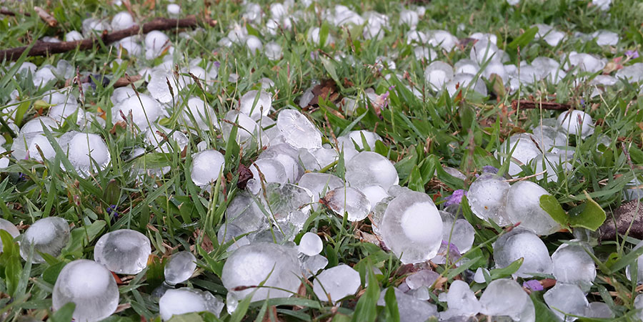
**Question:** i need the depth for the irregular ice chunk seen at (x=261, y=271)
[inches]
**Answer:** 14 inches

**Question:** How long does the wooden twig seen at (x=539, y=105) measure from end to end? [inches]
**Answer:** 2 inches

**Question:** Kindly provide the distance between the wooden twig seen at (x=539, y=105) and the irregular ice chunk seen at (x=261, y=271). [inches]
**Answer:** 12 inches

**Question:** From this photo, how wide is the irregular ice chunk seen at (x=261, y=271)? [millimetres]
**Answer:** 42 millimetres

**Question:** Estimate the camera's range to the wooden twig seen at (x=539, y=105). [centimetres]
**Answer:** 55 centimetres

